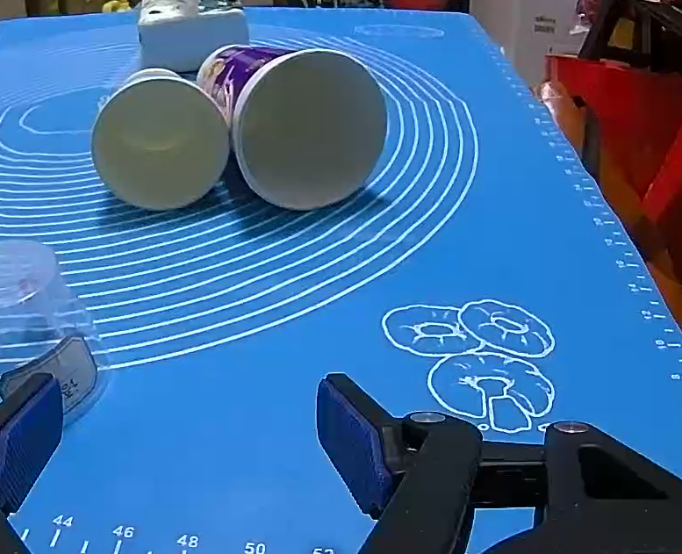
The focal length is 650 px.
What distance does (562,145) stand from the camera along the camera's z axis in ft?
1.347

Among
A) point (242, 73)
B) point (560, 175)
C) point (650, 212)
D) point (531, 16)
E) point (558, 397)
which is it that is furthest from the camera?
point (531, 16)

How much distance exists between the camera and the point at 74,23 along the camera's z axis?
0.669m

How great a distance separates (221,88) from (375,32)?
0.330m

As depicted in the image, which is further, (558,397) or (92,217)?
(92,217)

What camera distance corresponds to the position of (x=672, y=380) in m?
0.235

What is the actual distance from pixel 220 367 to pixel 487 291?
4.66 inches

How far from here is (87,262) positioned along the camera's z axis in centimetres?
28.5

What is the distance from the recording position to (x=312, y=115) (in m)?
0.307

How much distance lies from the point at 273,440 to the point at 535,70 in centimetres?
153.1

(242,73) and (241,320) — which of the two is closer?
(241,320)

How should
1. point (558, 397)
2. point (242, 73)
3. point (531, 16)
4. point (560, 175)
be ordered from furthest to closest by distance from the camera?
point (531, 16) > point (560, 175) > point (242, 73) > point (558, 397)

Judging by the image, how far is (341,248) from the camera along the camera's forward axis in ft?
0.996

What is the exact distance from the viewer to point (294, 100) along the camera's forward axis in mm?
300

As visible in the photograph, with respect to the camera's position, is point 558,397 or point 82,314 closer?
point 558,397

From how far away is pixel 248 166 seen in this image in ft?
0.998

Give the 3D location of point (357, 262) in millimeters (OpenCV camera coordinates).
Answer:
(8, -7, 295)

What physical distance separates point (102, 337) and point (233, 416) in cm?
6.7

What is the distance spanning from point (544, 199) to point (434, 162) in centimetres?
7.0

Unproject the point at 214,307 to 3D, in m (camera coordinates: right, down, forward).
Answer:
(-0.051, 0.013, 0.265)

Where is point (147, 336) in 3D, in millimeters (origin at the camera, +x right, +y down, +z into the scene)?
(-74, 24, 247)

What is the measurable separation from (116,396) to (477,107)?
1.114 ft

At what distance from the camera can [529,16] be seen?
1453 millimetres
